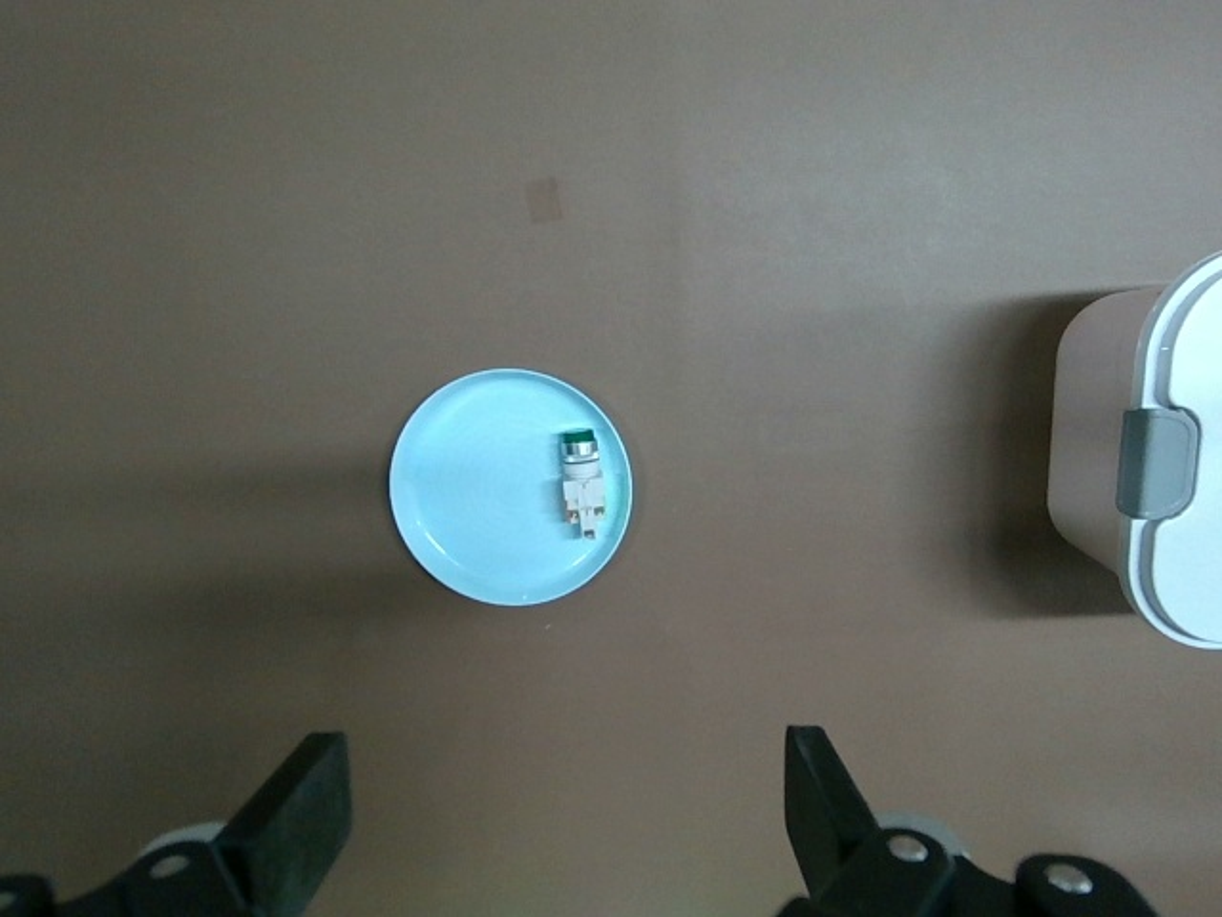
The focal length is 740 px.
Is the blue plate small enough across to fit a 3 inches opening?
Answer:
No.
